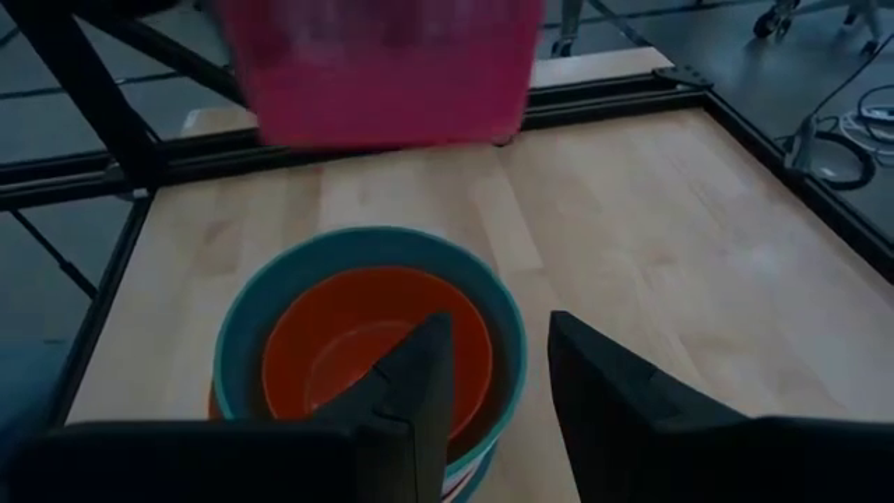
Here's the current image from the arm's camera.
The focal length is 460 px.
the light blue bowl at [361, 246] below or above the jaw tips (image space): above
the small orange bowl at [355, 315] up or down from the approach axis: down
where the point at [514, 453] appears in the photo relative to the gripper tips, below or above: below
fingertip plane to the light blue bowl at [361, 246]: 169 millimetres
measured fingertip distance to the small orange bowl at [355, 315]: 198 millimetres
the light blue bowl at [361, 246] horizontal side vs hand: left
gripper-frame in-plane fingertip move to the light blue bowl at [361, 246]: left 66 millimetres, down 39 millimetres
